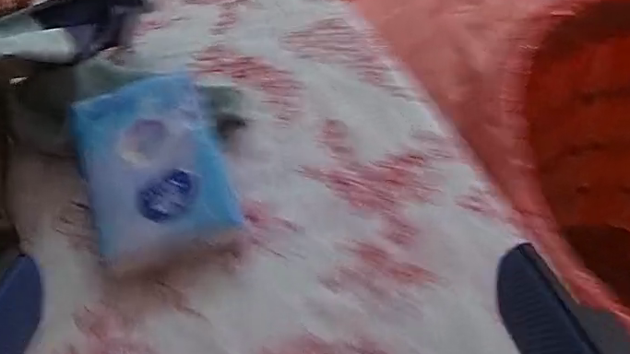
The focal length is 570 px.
**Question:** Sweeping sideways from the photo's centre, which direction gets you to the blue tissue pack before you hit the edge, left or right?
**Answer:** left

**Question:** If the goal is to get the blue tissue pack farther from the photo's vertical midline, should I tap its right or left side?
**Answer:** right

